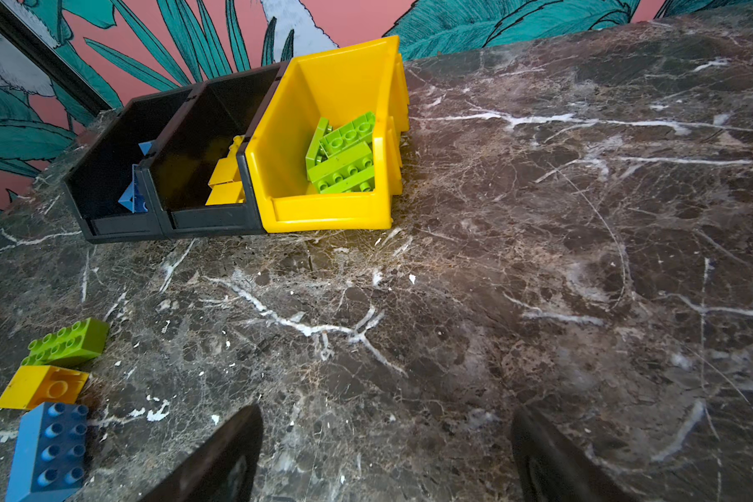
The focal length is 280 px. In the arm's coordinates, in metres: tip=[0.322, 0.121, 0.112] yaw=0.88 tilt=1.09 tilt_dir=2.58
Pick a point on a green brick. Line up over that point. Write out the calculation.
Green brick: pixel (68, 341)
Going straight down, the gripper lands at: (422, 441)
Gap right in the image ≈ -0.330 m
Gap up in the image ≈ 0.084 m
Image right, in the arm's axes = (cos(yaw), sin(yaw)) = (cos(0.88), sin(0.88)) = (0.637, 0.771)
Image up, in the arm's axes = (-sin(yaw), cos(yaw)) = (-0.771, 0.637)
Move = gap right · image right + gap up · image up = -0.330 · (0.637, 0.771) + 0.084 · (-0.771, 0.637) = (-0.275, -0.201) m
Goal = tip + move = (0.322, 0.121) + (-0.275, -0.201) = (0.047, -0.080) m
Length of the move = √((-0.275)² + (-0.201)²) = 0.341 m
Lined up already (within 0.02 m)? 0.341 ≥ 0.02, so no
